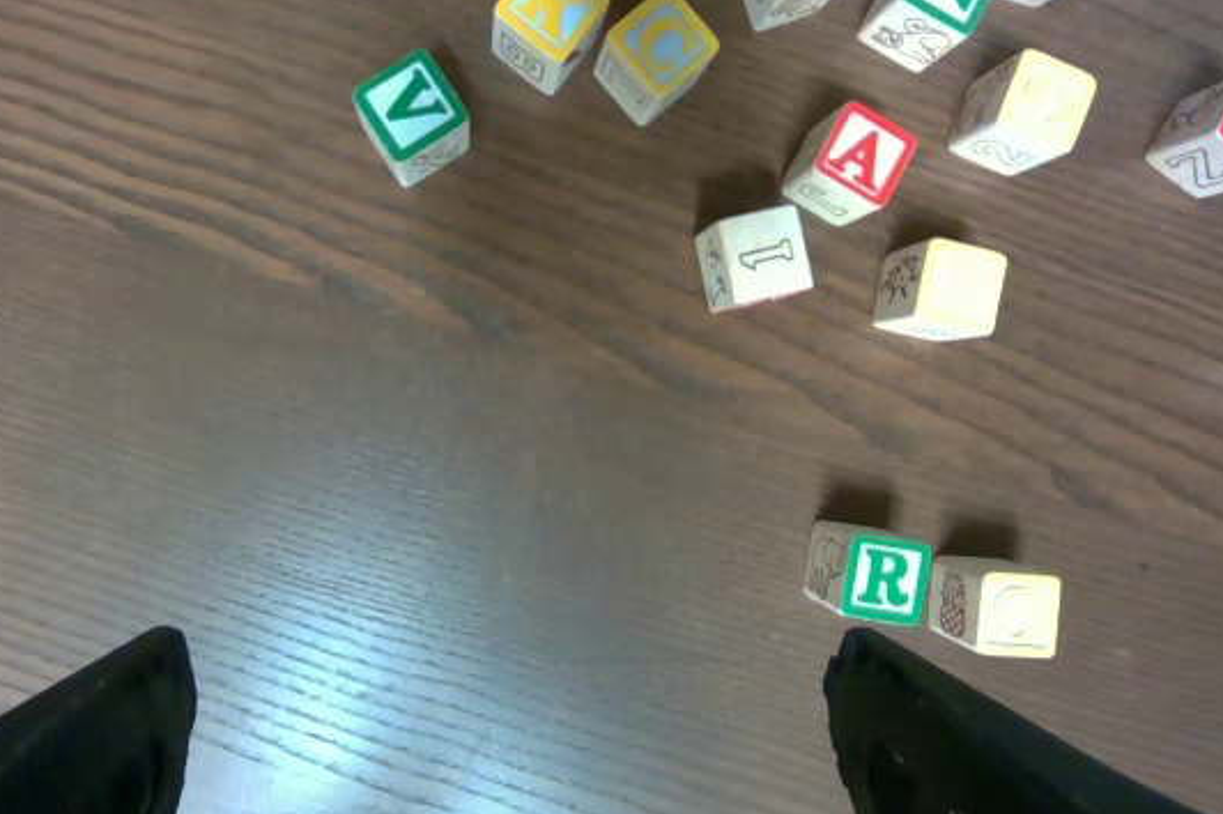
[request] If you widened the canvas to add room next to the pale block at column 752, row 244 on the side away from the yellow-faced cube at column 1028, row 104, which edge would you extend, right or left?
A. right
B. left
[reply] B. left
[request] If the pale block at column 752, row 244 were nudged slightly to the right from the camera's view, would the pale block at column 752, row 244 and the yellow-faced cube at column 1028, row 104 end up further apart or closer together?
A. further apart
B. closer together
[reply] B. closer together
